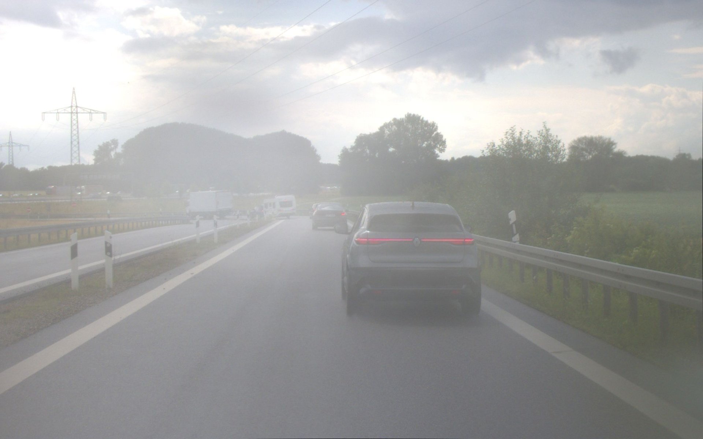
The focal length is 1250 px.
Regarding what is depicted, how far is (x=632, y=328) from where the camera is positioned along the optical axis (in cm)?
1465

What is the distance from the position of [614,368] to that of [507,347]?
379cm

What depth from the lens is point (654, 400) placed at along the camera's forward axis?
9.75m

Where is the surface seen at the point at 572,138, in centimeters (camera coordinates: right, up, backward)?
(694, 236, -3907)

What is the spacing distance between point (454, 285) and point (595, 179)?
25.9 m

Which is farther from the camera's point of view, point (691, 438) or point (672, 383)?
point (672, 383)

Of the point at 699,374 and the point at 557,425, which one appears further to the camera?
the point at 699,374

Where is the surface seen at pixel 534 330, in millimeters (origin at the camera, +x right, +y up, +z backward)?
(2195, -1365, -14877)

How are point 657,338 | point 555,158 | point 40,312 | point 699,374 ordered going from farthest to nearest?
point 555,158
point 40,312
point 657,338
point 699,374

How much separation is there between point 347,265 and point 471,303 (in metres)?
1.58

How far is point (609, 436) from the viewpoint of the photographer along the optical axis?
8138mm

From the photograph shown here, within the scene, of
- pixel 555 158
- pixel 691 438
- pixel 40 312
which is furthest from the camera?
pixel 555 158

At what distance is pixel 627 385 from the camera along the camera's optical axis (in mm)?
10416

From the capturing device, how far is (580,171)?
39032 millimetres

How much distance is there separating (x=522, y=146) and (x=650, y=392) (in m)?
28.8

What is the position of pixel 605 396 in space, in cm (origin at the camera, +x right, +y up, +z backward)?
(201, -142, -986)

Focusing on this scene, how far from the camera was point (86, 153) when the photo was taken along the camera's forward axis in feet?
73.8

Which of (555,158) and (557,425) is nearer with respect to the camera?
(557,425)

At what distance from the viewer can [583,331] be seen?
48.5 feet

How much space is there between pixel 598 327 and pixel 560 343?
1963 mm

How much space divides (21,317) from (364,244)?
529 cm

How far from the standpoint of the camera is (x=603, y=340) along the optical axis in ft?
45.7

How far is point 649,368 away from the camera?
38.0ft
